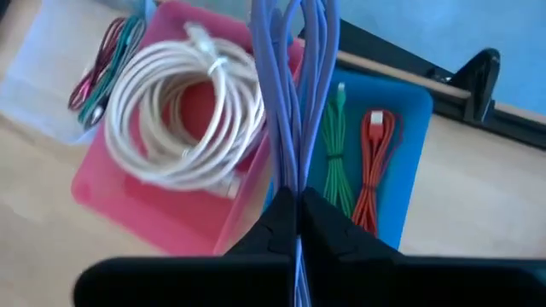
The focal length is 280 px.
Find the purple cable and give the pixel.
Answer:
(293,94)

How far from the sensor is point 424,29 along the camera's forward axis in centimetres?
114.3

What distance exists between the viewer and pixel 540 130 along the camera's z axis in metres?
0.273

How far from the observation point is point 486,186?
0.288m

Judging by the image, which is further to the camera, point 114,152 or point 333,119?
point 333,119

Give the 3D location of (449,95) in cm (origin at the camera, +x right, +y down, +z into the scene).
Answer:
(18.8, -5.9, 29.2)

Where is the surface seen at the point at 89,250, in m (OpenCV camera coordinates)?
(-0.246, 0.133, 0.370)

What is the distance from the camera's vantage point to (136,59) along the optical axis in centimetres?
28.5

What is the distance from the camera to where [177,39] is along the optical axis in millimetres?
348

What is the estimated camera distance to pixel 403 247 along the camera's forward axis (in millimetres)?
297

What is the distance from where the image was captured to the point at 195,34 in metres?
0.271

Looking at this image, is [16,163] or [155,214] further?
[16,163]

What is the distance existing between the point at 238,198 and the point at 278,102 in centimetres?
18.1

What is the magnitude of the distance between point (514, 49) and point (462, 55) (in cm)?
18.1

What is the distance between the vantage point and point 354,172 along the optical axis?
310 millimetres

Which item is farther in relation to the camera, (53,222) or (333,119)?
(53,222)

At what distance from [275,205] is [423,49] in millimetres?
1292

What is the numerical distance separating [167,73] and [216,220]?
178mm
